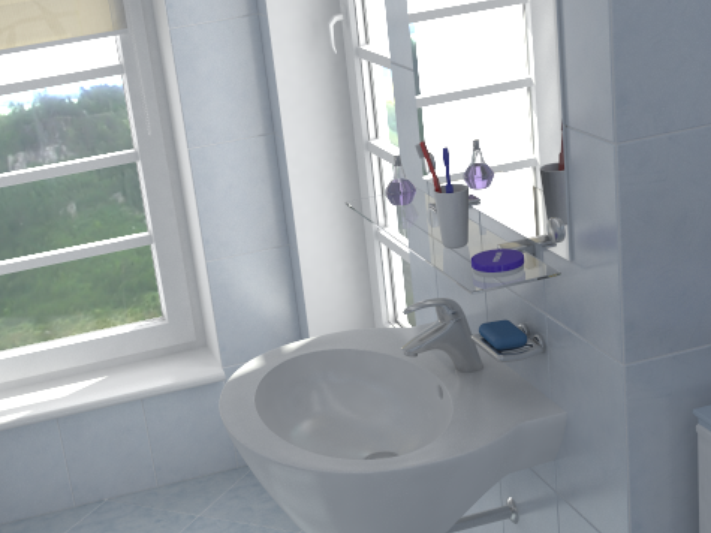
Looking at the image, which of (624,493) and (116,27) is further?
(116,27)

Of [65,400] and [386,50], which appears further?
[65,400]

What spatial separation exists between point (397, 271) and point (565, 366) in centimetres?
149

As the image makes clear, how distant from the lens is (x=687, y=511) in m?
2.09

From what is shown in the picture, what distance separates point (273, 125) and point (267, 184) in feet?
0.57

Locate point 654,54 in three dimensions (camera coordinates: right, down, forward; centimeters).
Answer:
(41, -29, 186)

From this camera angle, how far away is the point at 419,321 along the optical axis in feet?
9.37

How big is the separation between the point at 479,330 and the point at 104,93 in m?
1.88

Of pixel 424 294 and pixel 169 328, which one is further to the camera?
pixel 169 328

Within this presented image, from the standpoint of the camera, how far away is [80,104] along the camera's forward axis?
3.79m

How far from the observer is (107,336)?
13.1 feet

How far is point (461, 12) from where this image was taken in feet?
7.53

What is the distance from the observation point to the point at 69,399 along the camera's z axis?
3.82m

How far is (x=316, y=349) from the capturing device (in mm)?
2611

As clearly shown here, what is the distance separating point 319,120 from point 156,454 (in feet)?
3.63

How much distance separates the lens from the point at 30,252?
385cm

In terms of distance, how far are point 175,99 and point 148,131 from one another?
0.16 m

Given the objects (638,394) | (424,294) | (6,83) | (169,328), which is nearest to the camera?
(638,394)

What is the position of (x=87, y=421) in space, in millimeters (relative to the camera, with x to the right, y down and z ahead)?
(-785, 453, 3830)

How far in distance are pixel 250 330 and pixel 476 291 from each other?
195 centimetres

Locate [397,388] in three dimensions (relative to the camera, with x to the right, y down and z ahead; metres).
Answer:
(0.08, 0.23, 2.54)

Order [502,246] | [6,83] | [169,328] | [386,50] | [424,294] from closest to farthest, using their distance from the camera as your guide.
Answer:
[502,246] → [424,294] → [386,50] → [6,83] → [169,328]

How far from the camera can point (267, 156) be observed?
379cm
